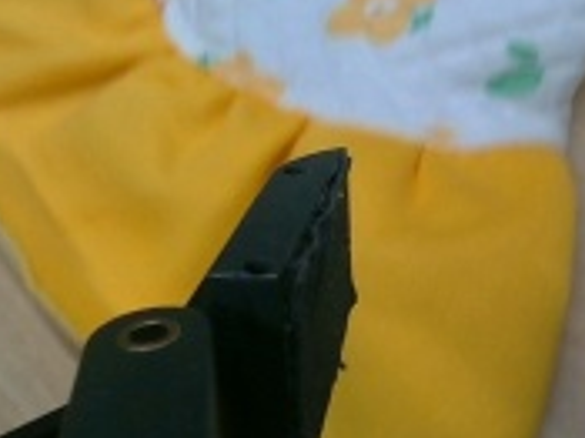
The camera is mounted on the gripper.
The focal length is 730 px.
distance camera pixel (549, 352)
Roughly is fine.
11 centimeters
Depth to pixel (426, 135), please. Roughly is fine.
16 centimeters
depth of pixel (449, 55)
Roughly is fine.
17 centimeters
